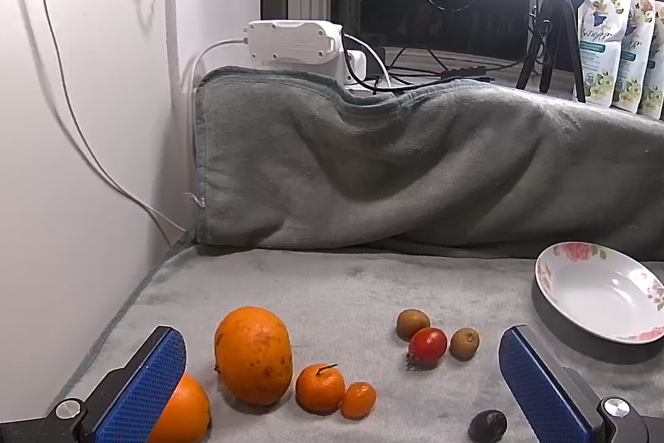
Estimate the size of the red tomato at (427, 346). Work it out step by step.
Physical span: about 3.3 cm
Edge pixels: (421, 365), (434, 327)
Apparent span = sqrt((434 - 421)^2 + (365 - 327)^2) = 40 px
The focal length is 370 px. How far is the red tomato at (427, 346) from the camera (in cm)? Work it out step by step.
Depth = focal length * physical span / apparent span = 370 * 3.3 / 40 = 30.5 cm
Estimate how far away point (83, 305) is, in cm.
28.9
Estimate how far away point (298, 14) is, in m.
0.982
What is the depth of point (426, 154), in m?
0.396
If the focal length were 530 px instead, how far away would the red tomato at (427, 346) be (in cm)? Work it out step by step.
Depth = focal length * physical span / apparent span = 530 * 3.3 / 40 = 43.7 cm
